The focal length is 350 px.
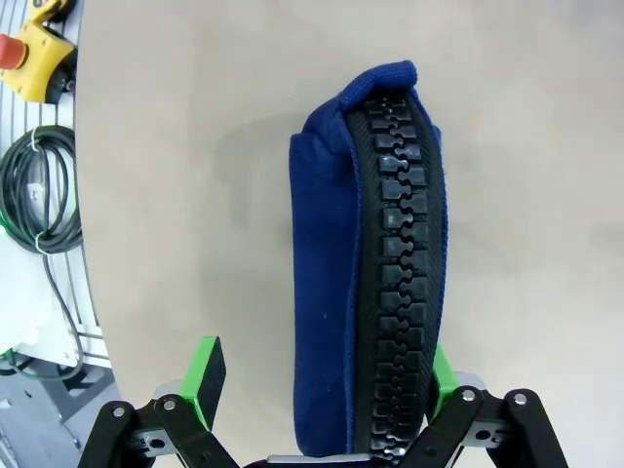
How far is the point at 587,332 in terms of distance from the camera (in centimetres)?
19.8

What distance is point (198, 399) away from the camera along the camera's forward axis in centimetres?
10.6

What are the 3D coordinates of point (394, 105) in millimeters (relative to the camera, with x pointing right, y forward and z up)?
(26, 106, 43)

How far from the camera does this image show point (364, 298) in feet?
0.351

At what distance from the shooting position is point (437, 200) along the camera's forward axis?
0.103 m

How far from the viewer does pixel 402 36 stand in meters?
0.165

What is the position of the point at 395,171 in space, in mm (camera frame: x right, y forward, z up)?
(24, 101, 21)

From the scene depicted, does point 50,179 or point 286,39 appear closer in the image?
point 286,39

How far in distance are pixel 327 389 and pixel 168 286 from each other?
113 millimetres

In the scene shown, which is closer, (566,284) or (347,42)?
(347,42)

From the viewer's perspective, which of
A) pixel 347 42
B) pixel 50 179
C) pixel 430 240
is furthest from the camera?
pixel 50 179

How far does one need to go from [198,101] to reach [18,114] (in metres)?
0.348

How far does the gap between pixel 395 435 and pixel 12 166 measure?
453 millimetres

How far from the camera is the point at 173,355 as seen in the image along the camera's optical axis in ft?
0.717

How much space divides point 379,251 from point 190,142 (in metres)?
0.134

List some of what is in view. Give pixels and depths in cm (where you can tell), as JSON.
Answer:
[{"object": "pouch", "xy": [375, 263], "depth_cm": 10.4}, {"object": "yellow emergency-stop box", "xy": [29, 49]}]

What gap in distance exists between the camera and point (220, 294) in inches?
8.08

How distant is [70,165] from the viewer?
314 millimetres
